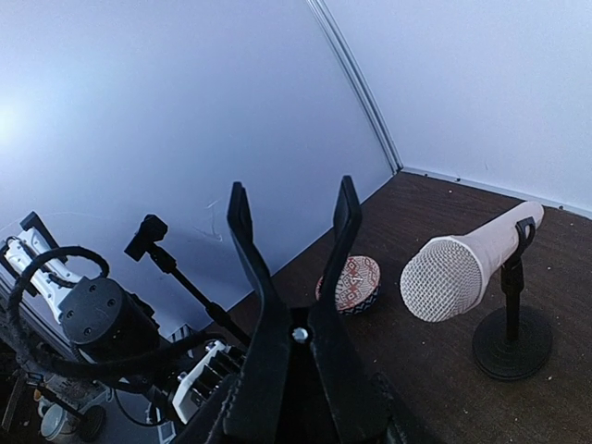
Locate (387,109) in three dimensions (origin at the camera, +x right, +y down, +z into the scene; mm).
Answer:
(226, -287, 766)

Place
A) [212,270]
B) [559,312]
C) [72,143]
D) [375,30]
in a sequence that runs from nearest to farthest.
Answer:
[559,312], [72,143], [375,30], [212,270]

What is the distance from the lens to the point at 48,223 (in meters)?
0.53

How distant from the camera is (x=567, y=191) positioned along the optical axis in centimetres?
42.7

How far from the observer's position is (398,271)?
21.62 inches

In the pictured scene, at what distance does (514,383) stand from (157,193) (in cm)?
71.9

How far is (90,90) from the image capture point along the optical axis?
511mm

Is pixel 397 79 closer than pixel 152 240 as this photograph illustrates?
No

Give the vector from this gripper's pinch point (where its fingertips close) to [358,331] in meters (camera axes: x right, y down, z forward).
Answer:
(0.093, 0.129, 0.395)

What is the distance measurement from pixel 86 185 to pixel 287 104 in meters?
0.49

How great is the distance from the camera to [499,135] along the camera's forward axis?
19.99 inches

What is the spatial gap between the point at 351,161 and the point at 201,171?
1.301ft

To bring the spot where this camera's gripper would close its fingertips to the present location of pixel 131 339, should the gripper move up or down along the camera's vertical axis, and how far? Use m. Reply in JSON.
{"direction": "down", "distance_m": 0.030}

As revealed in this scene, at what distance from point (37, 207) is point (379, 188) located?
88.8 cm

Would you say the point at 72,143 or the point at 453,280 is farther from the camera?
the point at 72,143

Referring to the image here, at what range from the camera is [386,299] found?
0.51 meters

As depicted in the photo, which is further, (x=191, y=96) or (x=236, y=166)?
(x=236, y=166)

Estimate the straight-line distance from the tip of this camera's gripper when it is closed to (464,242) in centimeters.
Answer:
12.5

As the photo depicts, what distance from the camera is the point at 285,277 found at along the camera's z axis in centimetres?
70.4

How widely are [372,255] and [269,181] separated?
298 millimetres

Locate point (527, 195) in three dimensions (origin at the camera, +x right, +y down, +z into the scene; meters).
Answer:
(0.453, -0.048, 0.512)

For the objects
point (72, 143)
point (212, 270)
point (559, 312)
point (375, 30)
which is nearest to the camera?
point (559, 312)

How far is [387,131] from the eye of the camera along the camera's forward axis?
0.82 m

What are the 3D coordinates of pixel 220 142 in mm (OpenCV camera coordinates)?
(-178, -170, 670)

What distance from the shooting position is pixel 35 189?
0.50 metres

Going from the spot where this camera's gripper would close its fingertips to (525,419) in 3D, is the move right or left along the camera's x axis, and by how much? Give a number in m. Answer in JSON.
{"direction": "right", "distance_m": 0.256}

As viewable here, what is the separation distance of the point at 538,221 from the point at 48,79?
836 mm
